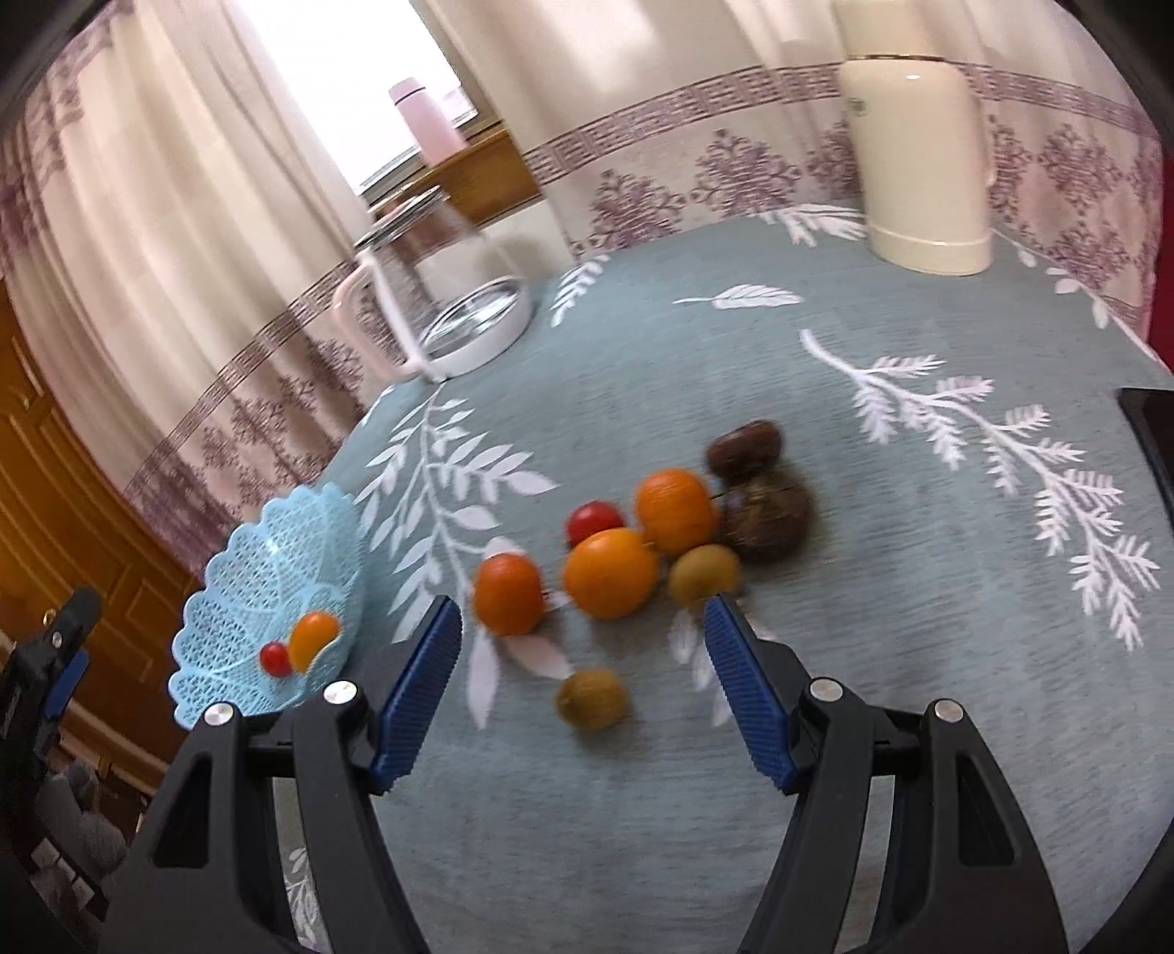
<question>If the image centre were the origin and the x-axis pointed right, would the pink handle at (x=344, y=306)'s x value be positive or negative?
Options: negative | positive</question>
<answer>negative</answer>
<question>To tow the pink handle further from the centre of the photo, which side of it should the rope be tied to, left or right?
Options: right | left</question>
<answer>left</answer>
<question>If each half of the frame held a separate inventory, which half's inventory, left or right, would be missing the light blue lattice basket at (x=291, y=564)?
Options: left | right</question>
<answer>right</answer>
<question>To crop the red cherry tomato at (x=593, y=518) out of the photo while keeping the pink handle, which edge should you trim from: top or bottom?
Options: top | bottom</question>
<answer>bottom</answer>
